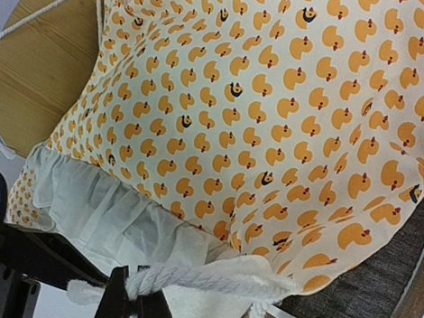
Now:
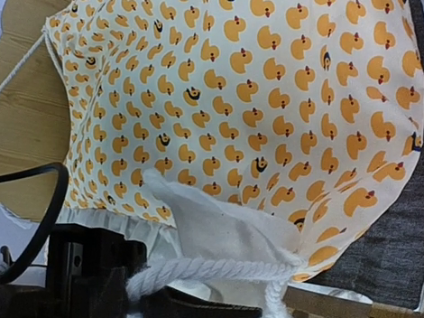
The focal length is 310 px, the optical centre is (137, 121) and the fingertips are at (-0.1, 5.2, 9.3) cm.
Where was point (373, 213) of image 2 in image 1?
[365, 252]
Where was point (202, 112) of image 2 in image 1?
[235, 110]
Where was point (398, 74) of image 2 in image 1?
[422, 146]
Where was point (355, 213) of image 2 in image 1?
[349, 247]
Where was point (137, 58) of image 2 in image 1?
[191, 36]
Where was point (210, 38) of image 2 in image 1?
[274, 46]
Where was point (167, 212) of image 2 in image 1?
[164, 190]
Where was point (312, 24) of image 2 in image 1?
[368, 74]
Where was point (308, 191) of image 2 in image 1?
[300, 217]
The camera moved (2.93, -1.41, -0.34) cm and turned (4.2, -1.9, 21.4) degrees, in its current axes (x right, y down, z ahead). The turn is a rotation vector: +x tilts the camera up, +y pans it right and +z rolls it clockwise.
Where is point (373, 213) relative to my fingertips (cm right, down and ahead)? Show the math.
Match in image 1: (365, 252)
Lens distortion: too large to triangulate
Depth by eye ≈ 13.2 cm
Right of the camera ≈ 13.1 cm
Down from the camera ≈ 5.1 cm
From the fingertips = (right, down, depth) − fingertips = (13.1, 5.1, 13.2) − (-0.1, 5.2, 9.3) = (13.2, -0.1, 3.9) cm
Between the fingers? no
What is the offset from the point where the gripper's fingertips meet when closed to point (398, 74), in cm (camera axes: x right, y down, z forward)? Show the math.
Match in image 1: (422, 146)
Lens distortion: too large to triangulate
Depth by eye ≈ 13.2 cm
Right of the camera ≈ 14.9 cm
Down from the camera ≈ -2.7 cm
From the fingertips = (right, down, depth) − fingertips = (14.9, -2.7, 13.2) − (-0.1, 5.2, 9.3) = (15.0, -7.9, 3.9) cm
Between the fingers? no
